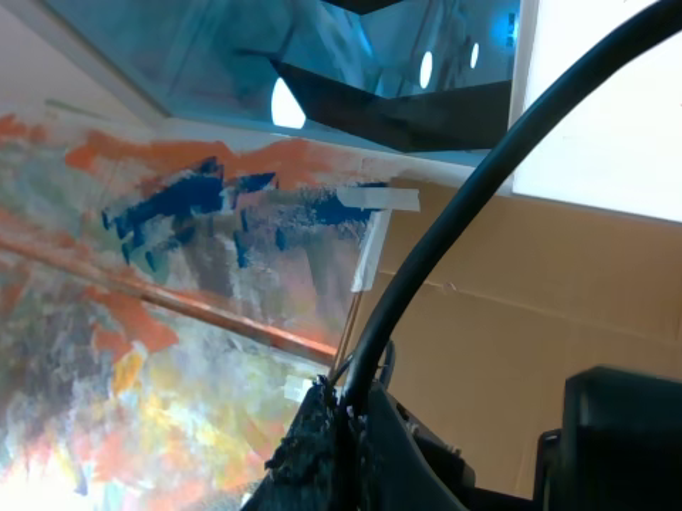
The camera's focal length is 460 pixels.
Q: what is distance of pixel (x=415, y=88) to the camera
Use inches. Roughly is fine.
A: The estimated depth of pixel (x=415, y=88) from the camera is 32 in.
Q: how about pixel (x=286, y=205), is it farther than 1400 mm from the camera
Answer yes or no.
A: No.
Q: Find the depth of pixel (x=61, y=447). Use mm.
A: The camera is separated from pixel (x=61, y=447) by 1084 mm.
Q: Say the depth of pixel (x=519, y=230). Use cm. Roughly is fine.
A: The range from the camera to pixel (x=519, y=230) is 91 cm.
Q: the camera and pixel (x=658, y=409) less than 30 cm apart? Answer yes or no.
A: Yes.
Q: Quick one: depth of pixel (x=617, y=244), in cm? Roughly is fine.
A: From where the picture was taken, pixel (x=617, y=244) is about 86 cm away.
